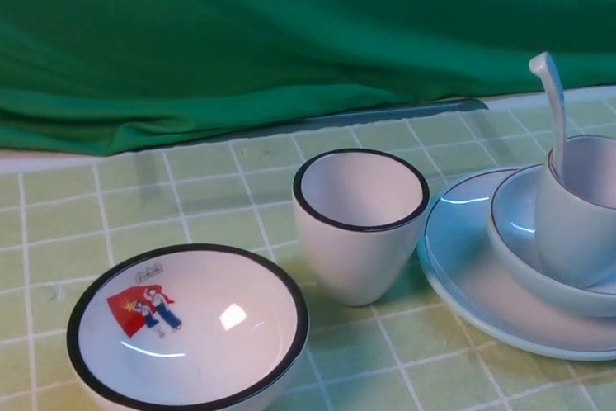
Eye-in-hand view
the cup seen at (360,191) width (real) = 7 cm
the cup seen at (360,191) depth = 44 cm
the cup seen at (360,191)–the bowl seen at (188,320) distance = 12 cm
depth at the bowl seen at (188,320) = 41 cm
